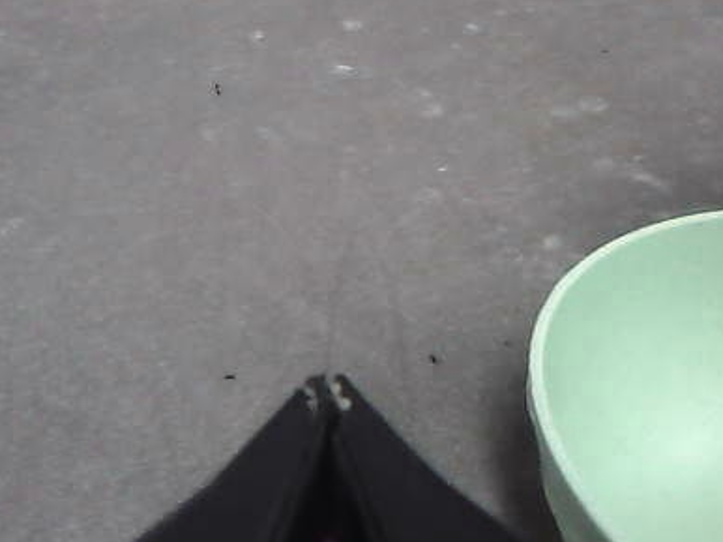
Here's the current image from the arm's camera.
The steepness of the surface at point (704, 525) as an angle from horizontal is 4 degrees.
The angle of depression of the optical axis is 37 degrees.
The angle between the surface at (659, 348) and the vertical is 21 degrees.
